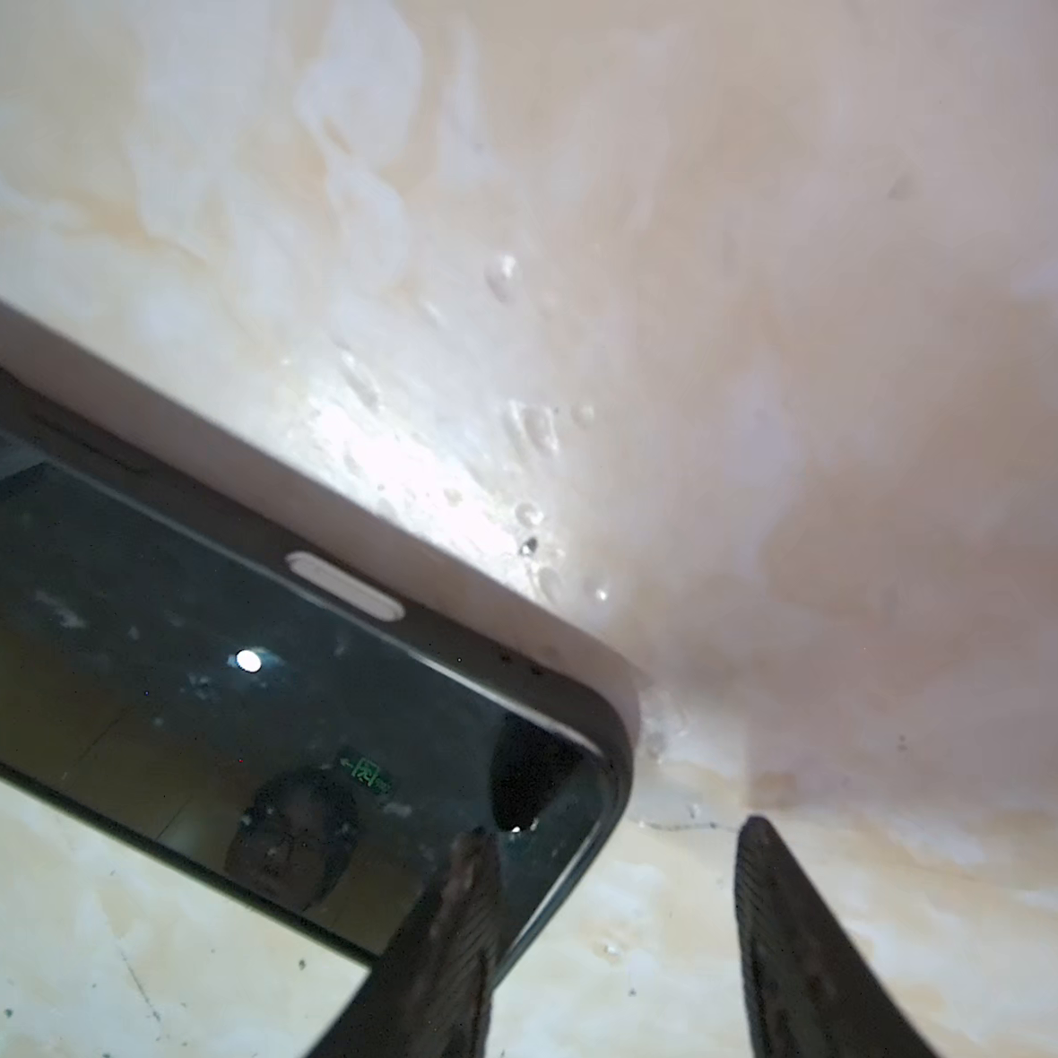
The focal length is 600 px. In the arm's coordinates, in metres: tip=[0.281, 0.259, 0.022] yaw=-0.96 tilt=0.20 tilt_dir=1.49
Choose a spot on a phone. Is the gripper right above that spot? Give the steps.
Phone: at (30, 592)
Where the gripper would land: (608, 836)
Error right in the picture ≈ -0.098 m
Error up in the picture ≈ 0.032 m
Picture right, in the arm's axes = (cos(yaw), sin(yaw)) = (cos(-0.96), sin(-0.96)) = (0.574, -0.819)
Picture up, in the arm's axes = (-sin(yaw), cos(yaw)) = (0.819, 0.574)
Move = error right · picture right + error up · picture up = -0.098 · (0.574, -0.819) + 0.032 · (0.819, 0.574) = (-0.030, 0.099) m
Goal = tip + move = (0.281, 0.259) + (-0.030, 0.099) = (0.251, 0.358) m
Length of the move = √((-0.030)² + 0.099²) = 0.103 m
Lined up (within 0.02 m)? 0.103 ≥ 0.02, so no
